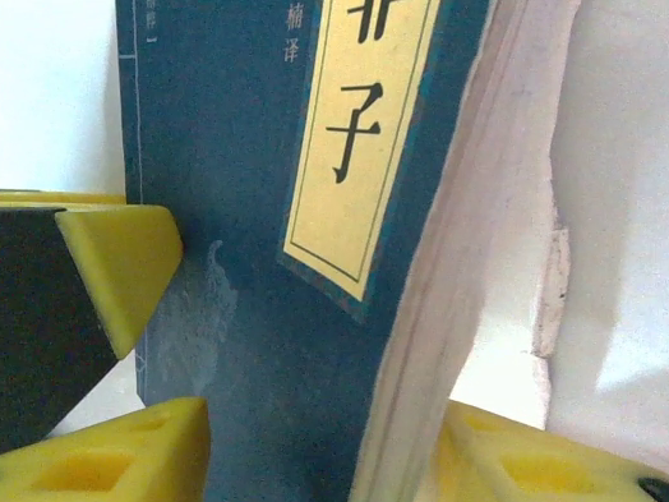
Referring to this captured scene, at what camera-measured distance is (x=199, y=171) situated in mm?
125

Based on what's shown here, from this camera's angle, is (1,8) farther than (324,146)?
Yes

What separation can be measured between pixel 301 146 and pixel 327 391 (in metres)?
0.045

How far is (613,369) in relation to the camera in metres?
0.112

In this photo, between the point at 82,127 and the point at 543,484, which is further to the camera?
the point at 82,127

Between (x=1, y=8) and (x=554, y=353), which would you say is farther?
(x=1, y=8)

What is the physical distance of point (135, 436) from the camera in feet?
0.243

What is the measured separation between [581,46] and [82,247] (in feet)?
0.348

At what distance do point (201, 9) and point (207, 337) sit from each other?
0.269 ft

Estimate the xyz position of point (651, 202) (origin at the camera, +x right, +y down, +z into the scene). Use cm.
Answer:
(6.2, -1.0, 10.1)

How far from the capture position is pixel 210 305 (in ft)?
0.425

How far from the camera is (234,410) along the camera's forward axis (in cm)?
12.5

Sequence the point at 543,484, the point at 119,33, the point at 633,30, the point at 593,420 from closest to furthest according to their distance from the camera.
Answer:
the point at 543,484 → the point at 633,30 → the point at 593,420 → the point at 119,33

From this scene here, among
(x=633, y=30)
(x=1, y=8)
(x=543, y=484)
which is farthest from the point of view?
(x=1, y=8)

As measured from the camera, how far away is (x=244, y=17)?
103 mm

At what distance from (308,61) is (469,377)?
85 mm

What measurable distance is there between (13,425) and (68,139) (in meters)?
0.116

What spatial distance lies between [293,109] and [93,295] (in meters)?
0.055

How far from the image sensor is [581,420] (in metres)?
0.117

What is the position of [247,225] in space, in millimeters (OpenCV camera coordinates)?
(-20, -6, 111)

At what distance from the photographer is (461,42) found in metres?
0.065

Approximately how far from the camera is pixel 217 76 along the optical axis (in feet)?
0.370

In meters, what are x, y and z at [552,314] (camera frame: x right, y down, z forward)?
(0.048, 0.014, 0.115)
